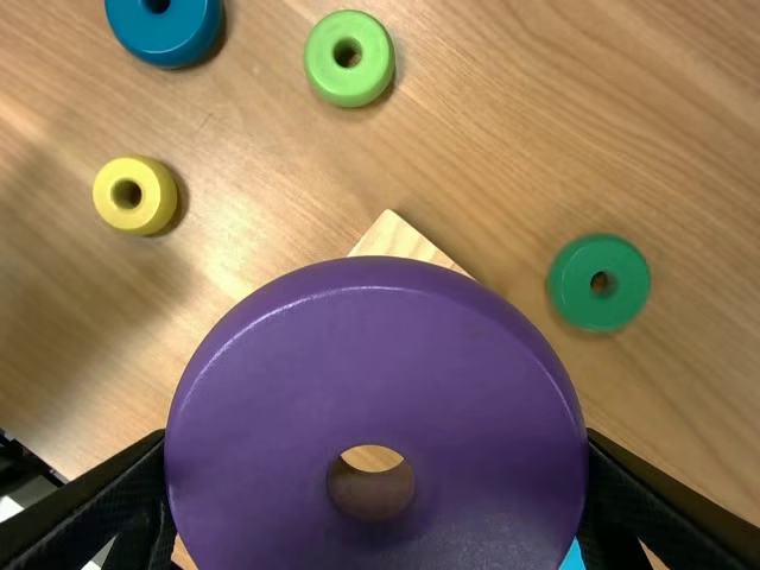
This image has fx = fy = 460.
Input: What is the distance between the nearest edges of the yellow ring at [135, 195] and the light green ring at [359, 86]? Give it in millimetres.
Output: 101
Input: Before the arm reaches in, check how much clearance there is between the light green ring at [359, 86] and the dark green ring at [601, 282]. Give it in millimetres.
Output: 139
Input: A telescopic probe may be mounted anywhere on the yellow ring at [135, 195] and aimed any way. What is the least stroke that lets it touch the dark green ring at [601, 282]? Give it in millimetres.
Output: 229
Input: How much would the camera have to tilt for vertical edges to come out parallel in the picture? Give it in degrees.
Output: 85
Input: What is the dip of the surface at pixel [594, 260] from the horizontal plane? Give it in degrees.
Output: 1
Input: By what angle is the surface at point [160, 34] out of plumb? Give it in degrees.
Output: 88
